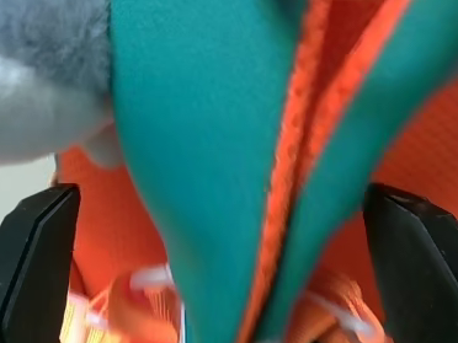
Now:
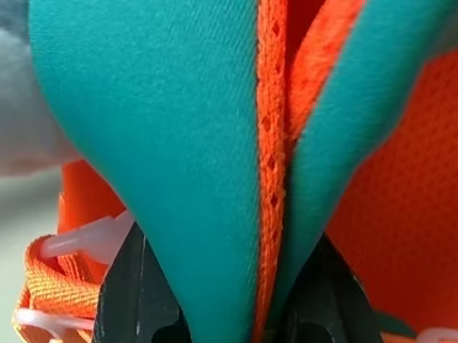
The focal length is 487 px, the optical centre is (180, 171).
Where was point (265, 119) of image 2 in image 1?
moved
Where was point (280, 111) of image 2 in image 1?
moved
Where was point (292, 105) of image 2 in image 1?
moved
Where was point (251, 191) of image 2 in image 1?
moved
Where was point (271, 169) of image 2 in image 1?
moved
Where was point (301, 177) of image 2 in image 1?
moved
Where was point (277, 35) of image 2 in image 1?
moved
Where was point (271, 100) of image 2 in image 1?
moved
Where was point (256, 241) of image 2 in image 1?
moved
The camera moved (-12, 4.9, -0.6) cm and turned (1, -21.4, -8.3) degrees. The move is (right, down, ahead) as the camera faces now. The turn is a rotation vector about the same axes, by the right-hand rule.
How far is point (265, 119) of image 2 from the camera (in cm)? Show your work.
Same point in image 1: it moved, so can't triangulate
Depth ≈ 7.7 cm
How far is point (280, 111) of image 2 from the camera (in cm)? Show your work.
Same point in image 1: it moved, so can't triangulate
Depth ≈ 7.7 cm
